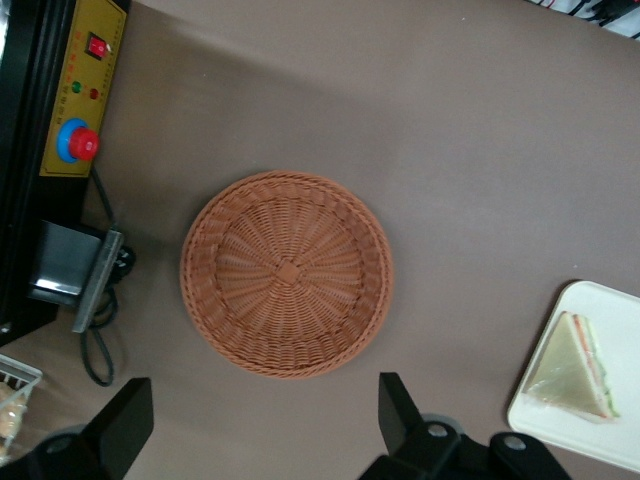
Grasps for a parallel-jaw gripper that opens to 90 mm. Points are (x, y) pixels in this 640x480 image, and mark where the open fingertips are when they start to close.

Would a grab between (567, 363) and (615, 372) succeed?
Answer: Yes

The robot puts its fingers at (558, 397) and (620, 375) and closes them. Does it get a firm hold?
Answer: Yes

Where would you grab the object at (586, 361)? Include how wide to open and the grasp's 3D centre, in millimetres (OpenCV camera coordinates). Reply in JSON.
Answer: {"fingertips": [[567, 412], [612, 381]], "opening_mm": 73, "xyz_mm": [372, 212, 538]}

